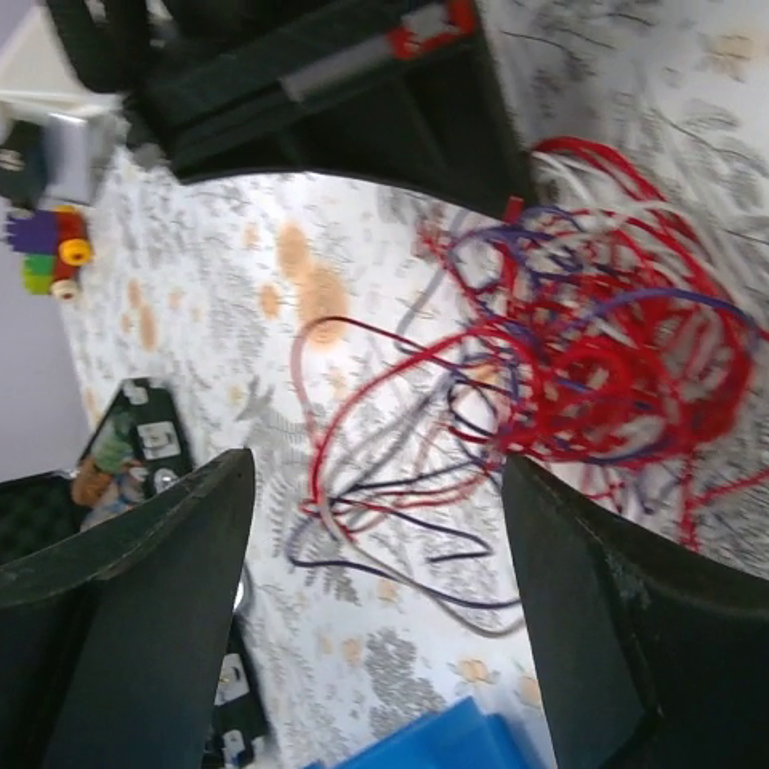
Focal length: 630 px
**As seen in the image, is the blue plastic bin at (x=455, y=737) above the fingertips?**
no

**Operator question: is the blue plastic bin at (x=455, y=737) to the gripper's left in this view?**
no

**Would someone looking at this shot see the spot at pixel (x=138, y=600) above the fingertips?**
no

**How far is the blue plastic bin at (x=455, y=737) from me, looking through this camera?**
approx. 241 mm

